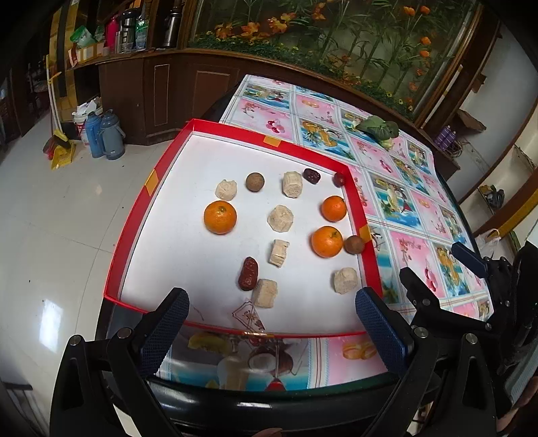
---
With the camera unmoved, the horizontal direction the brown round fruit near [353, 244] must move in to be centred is left.
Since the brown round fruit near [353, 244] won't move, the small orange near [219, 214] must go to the right in the image to meet it.
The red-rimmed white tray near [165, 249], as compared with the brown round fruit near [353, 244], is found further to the left in the image.
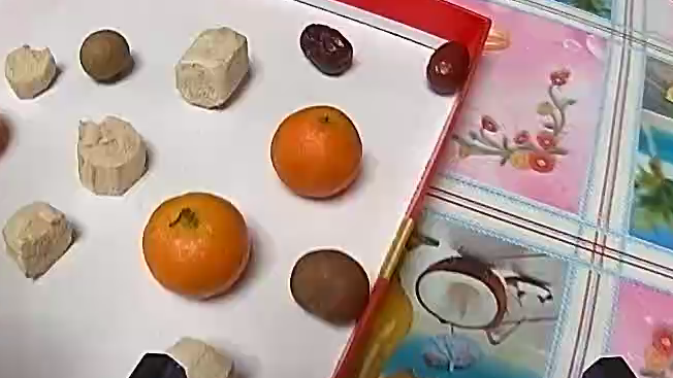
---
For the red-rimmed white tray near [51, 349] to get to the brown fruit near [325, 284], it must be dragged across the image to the right.
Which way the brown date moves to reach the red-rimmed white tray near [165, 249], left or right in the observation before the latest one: left.
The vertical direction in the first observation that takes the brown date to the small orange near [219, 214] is up.
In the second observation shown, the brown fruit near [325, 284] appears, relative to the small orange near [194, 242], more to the right.
